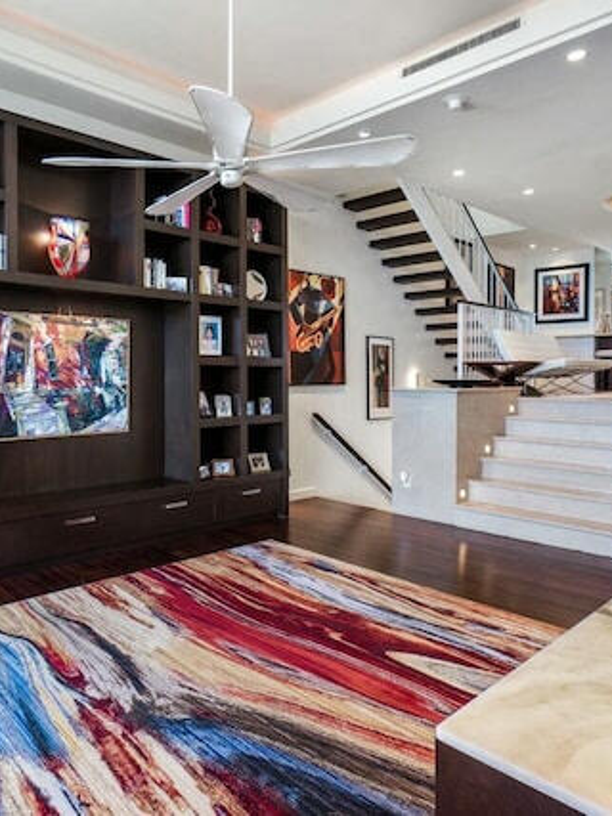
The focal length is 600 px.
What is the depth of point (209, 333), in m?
5.227
